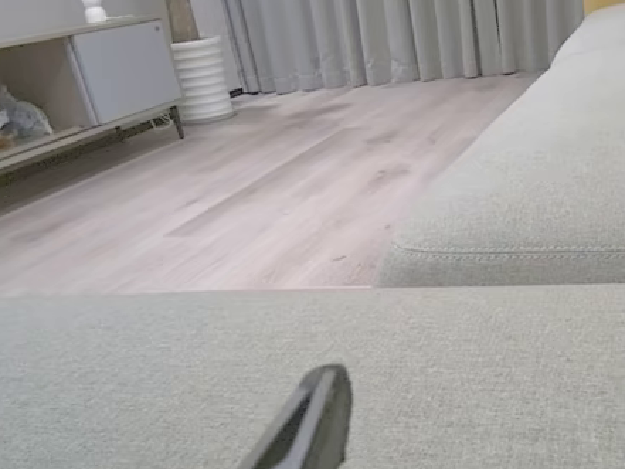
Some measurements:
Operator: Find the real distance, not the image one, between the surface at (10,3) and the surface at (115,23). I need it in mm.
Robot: 390 mm
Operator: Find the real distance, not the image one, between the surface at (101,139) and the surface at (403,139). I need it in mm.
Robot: 1480 mm
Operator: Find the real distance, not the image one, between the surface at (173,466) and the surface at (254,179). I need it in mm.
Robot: 2114 mm
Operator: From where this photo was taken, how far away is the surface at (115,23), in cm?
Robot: 294.8 cm
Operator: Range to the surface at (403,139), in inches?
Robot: 100.9 in
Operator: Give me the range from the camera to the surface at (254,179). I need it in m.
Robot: 2.398 m
